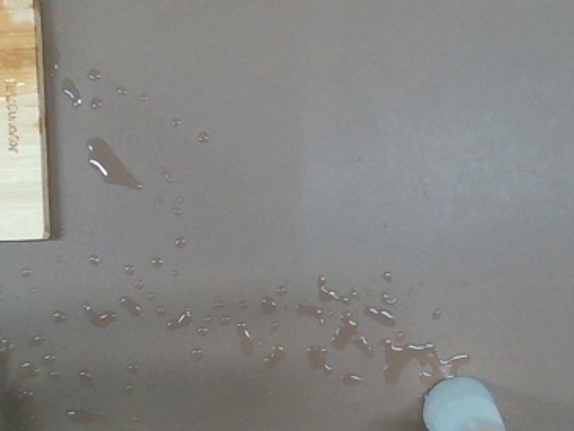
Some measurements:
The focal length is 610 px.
The sauce at pixel (467, 428) is how far from the camera? Roughly is fine.
=> 46 centimetres
camera to the point at (448, 151) distance pls
Roughly is fine.
=> 59 centimetres
how far away is the point at (162, 247) from the camera in this shot
Roughly is fine.
=> 62 centimetres
What's the distance from my viewpoint to the point at (151, 145)? Roughly is fine.
=> 62 centimetres
From the camera, how far is the point at (194, 63)? Roughly is fine.
=> 62 centimetres
Calculate the distance from the point at (386, 90) to the sauce at pixel (467, 428). Roughly is fine.
=> 32 centimetres
Let me know the depth of the point at (477, 428). Roughly is fine.
=> 45 centimetres
Straight-line distance, the point at (448, 151) to the point at (162, 247)? Roughly is fine.
=> 30 centimetres
